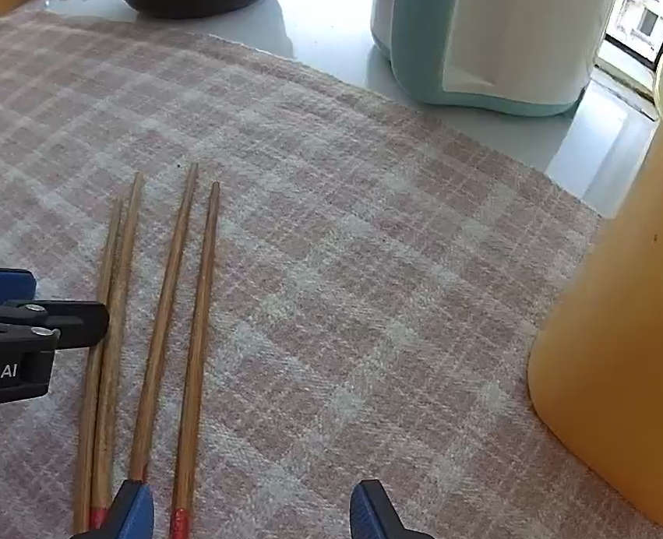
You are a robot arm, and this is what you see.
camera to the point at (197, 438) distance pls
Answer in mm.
Approximately 165 mm.
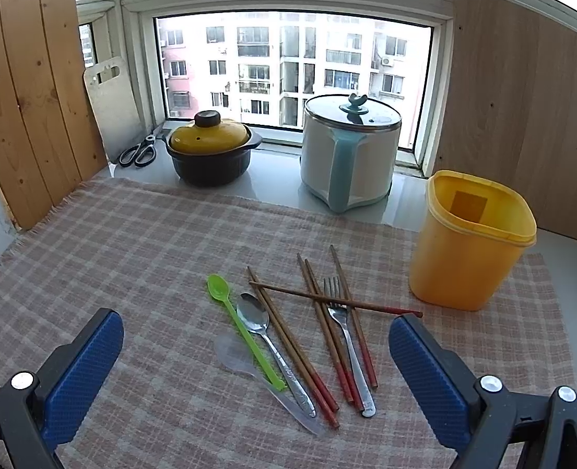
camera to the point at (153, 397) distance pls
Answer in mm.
Approximately 280 mm.
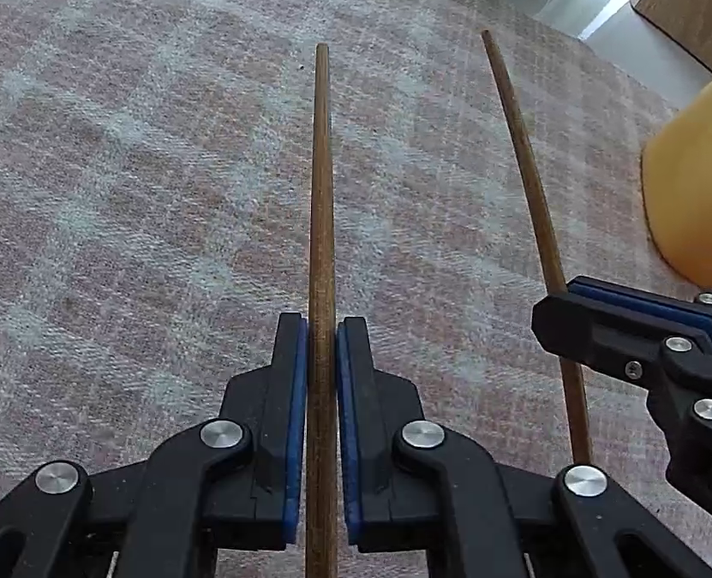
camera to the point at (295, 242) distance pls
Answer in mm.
Approximately 179 mm.
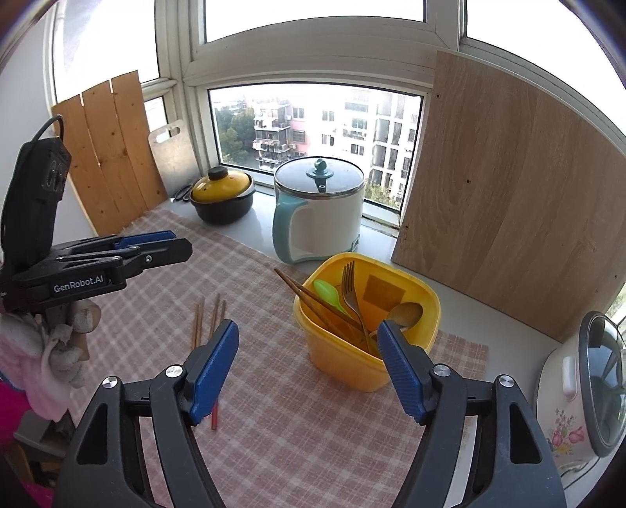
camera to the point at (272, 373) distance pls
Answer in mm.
Approximately 313 mm.
